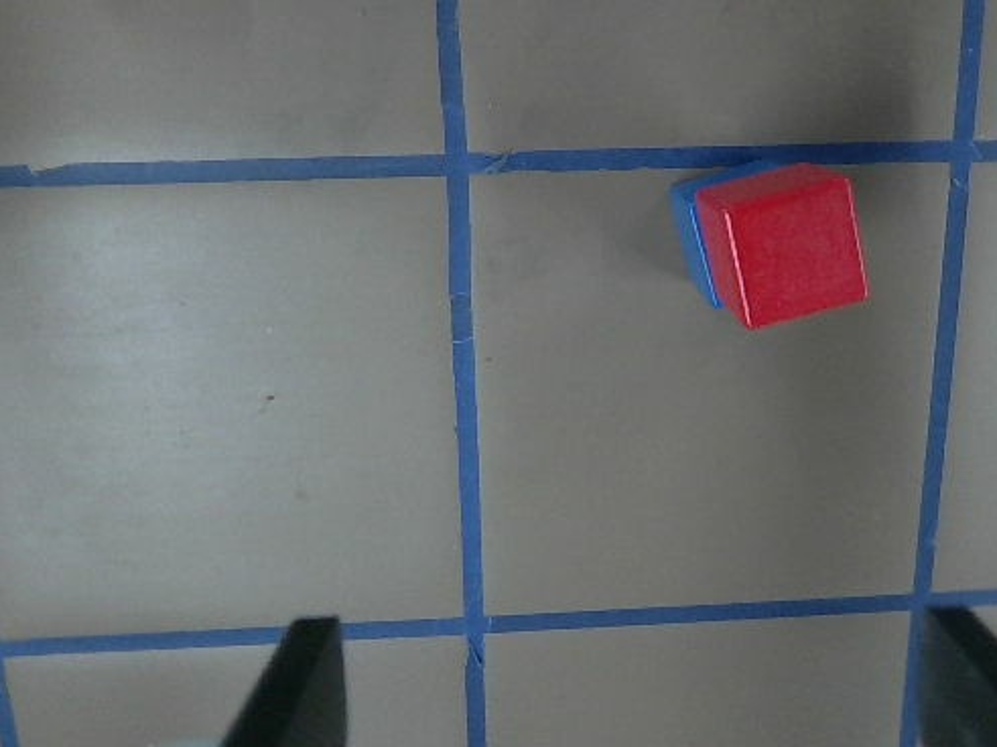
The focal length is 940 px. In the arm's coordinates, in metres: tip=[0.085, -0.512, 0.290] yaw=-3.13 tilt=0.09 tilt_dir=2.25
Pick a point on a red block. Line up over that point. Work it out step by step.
Red block: at (782, 240)
Going straight down, the gripper lands at: (545, 301)
Offset right in the image ≈ 0.084 m
Offset up in the image ≈ 0.040 m
Image right, in the arm's axes = (cos(yaw), sin(yaw)) = (cos(-3.13), sin(-3.13)) = (-1.000, -0.012)
Image up, in the arm's axes = (-sin(yaw), cos(yaw)) = (0.012, -1.000)
Move = offset right × image right + offset up × image up = 0.084 × (-1.000, -0.012) + 0.040 × (0.012, -1.000) = (-0.084, -0.041) m
Target = tip + move = (0.085, -0.512) + (-0.084, -0.041) = (0.001, -0.553) m
Length of the move = √((-0.084)² + (-0.041)²) = 0.093 m
Lined up already (within 0.02 m)? 0.093 ≥ 0.02, so no
